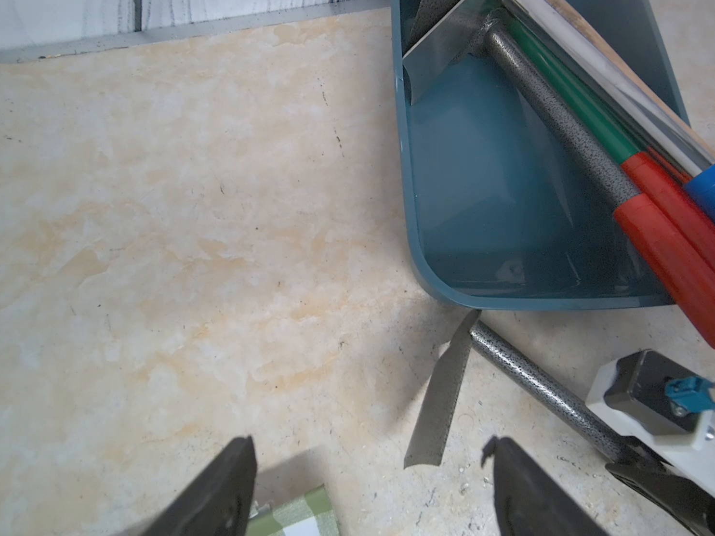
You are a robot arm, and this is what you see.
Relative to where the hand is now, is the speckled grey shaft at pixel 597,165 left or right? Right.
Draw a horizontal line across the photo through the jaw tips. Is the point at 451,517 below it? Yes.
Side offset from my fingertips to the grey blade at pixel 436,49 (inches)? Right by 2.7 in.
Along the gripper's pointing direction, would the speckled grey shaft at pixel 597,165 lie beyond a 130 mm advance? Yes.
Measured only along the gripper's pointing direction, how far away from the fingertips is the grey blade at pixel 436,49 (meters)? 0.286 m.
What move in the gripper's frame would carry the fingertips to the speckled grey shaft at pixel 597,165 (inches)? Right by 7.1 in, up by 1.5 in, forward by 7.6 in.
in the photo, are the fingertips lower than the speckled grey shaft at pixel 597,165 Yes.
